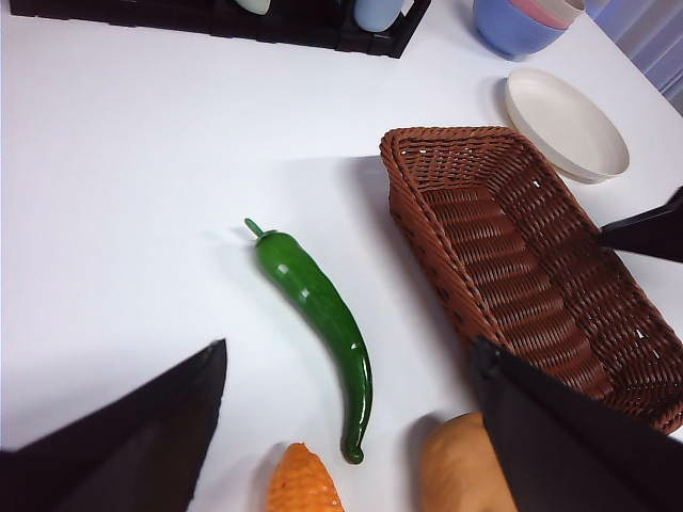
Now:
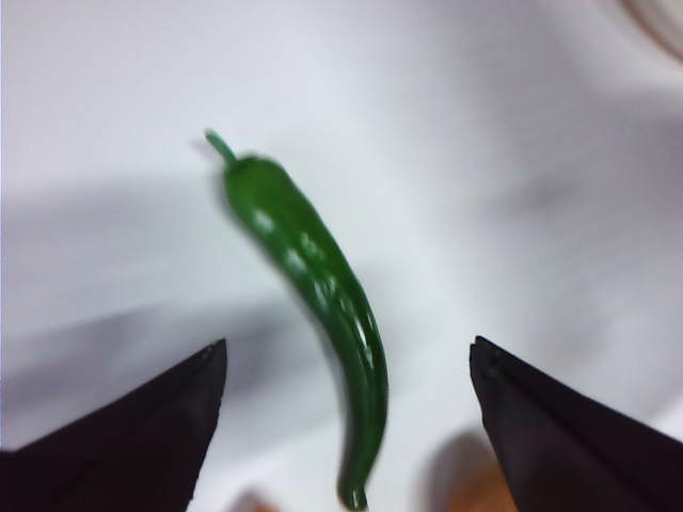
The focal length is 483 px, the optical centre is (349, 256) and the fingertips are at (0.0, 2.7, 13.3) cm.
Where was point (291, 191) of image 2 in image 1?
[300, 251]
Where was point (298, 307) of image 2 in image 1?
[307, 329]
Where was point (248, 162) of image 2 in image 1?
[272, 233]
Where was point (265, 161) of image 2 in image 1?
[283, 233]
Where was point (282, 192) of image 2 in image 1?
[294, 251]
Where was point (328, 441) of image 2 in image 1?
[331, 415]
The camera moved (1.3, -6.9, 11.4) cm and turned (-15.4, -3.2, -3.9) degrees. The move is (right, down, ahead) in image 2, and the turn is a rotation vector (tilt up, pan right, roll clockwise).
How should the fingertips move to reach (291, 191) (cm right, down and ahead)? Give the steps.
Same point in image 1: (300, 251)
Lens distortion: small
With the camera's turn undone = (300, 251) rotated by (15.4, 3.2, 3.9) degrees = (331, 115)
Shift in y = 115 − 191 = -76 px
Pixels from centre = 115 − 256 = -141 px
Depth = (focal length × move down − pixels from centre × move ahead) ÷ shift = (483 × (-6.9) − (-141) × 11.4) ÷ (-76) = (-3332.7 − (-1607.4)) ÷ (-76) = -1725.3 ÷ (-76) = 22.7 cm
Right of the camera = (x − centre x) × depth ÷ focal length = (291 − 349) × 22.7 ÷ 483 = -2.7 cm
Down from the camera = (y − centre y) × depth ÷ focal length = (191 − 256) × 22.7 ÷ 483 = -3.1 cm
From the fingertips = (right, down, depth) − fingertips = (-2.7, -3.1, 22.7) − (0.0, 2.7, 13.3) = (-2.7, -5.8, 9.4) cm
Between the fingers? no
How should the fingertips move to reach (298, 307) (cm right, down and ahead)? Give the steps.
Same point in image 1: (307, 329)
Lens distortion: small
With the camera's turn undone = (307, 329) rotated by (15.4, 3.2, 3.9) degrees = (334, 196)
Shift in y = 196 − 307 = -111 px
Pixels from centre = 196 − 256 = -60 px
Depth = (focal length × move down − pixels from centre × move ahead) ÷ shift = (483 × (-6.9) − (-60) × 11.4) ÷ (-111) = (-3332.7 − (-684)) ÷ (-111) = -2648.7 ÷ (-111) = 23.9 cm
Right of the camera = (x − centre x) × depth ÷ focal length = (298 − 349) × 23.9 ÷ 483 = -2.5 cm
Down from the camera = (y − centre y) × depth ÷ focal length = (307 − 256) × 23.9 ÷ 483 = 2.5 cm
From the fingertips = (right, down, depth) − fingertips = (-2.5, 2.5, 23.9) − (0.0, 2.7, 13.3) = (-2.5, -0.2, 10.6) cm
Between the fingers? no
